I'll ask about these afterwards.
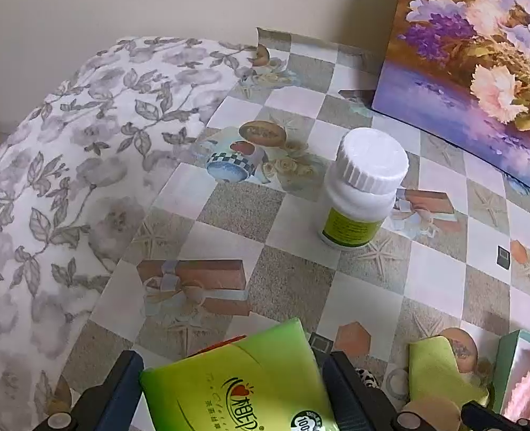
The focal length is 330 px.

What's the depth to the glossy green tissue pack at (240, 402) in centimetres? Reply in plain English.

The glossy green tissue pack at (240, 402) is at a depth of 9.4 cm.

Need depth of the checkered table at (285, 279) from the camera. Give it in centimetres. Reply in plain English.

The camera is separated from the checkered table at (285, 279) by 26.8 cm.

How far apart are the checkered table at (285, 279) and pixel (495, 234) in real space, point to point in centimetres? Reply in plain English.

The real-world distance between the checkered table at (285, 279) and pixel (495, 234) is approximately 25.8 cm.

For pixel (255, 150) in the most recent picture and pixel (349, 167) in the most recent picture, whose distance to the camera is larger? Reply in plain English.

In terms of distance to the camera, between pixel (255, 150) in the most recent picture and pixel (349, 167) in the most recent picture the larger belongs to pixel (255, 150) in the most recent picture.

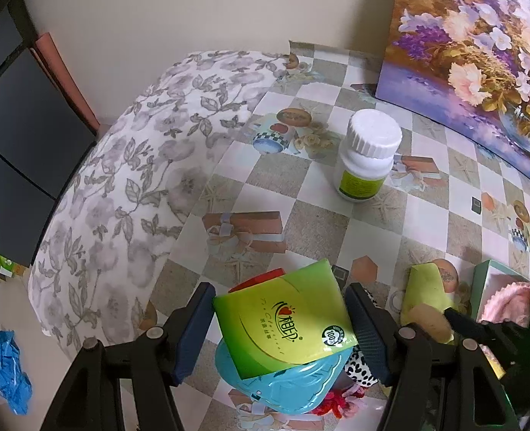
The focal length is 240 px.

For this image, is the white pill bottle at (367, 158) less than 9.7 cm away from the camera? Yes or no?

no

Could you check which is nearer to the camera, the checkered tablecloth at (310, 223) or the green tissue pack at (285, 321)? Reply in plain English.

Between the checkered tablecloth at (310, 223) and the green tissue pack at (285, 321), the one more in the foreground is the green tissue pack.

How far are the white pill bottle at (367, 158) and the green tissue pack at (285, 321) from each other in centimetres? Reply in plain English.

Straight-line distance, the white pill bottle at (367, 158) to the green tissue pack at (285, 321): 16.0 cm.

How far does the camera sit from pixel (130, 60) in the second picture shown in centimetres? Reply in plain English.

Pixel (130, 60) in the second picture shown lies at roughly 60.6 cm from the camera.

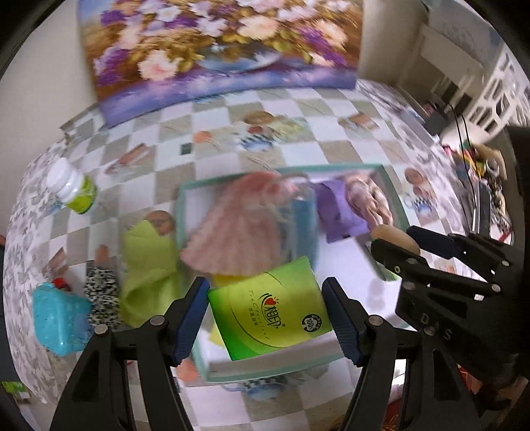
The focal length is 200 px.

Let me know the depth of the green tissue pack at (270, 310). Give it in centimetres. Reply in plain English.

From the lens, the green tissue pack at (270, 310) is about 10.3 cm away.

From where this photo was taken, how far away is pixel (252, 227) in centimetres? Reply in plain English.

Looking through the camera, pixel (252, 227) is about 21.6 cm away.

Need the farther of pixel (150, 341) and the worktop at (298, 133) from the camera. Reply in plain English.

Out of pixel (150, 341) and the worktop at (298, 133), the one further from the camera is the worktop at (298, 133).

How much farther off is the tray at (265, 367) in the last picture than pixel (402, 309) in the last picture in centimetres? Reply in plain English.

Along the optical axis, the tray at (265, 367) in the last picture is offset behind pixel (402, 309) in the last picture by 10.9 cm.

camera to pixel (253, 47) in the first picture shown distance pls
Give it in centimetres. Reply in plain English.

Pixel (253, 47) in the first picture shown appears at a camera distance of 48.4 cm.

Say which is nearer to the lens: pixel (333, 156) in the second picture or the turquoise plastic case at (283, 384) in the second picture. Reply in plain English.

Measured from the camera, the closer of pixel (333, 156) in the second picture and the turquoise plastic case at (283, 384) in the second picture is the turquoise plastic case at (283, 384) in the second picture.

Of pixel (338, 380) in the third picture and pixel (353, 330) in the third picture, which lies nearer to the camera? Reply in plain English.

Between pixel (338, 380) in the third picture and pixel (353, 330) in the third picture, the one that comes first in depth is pixel (353, 330) in the third picture.

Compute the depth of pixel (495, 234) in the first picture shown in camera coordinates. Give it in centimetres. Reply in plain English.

Pixel (495, 234) in the first picture shown is at a depth of 30.7 cm.

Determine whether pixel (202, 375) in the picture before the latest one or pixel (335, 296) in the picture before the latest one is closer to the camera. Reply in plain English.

Measured from the camera, the closer of pixel (202, 375) in the picture before the latest one and pixel (335, 296) in the picture before the latest one is pixel (335, 296) in the picture before the latest one.

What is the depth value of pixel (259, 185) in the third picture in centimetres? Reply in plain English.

The camera depth at pixel (259, 185) in the third picture is 21.6 cm.

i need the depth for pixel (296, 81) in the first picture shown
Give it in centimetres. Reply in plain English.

Pixel (296, 81) in the first picture shown lies at roughly 43.2 cm from the camera.

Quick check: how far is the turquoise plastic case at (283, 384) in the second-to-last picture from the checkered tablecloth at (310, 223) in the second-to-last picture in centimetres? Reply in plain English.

Taking depth into account, the turquoise plastic case at (283, 384) in the second-to-last picture and the checkered tablecloth at (310, 223) in the second-to-last picture are 17.4 cm apart.

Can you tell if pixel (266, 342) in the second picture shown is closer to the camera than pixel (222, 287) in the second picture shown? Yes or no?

yes

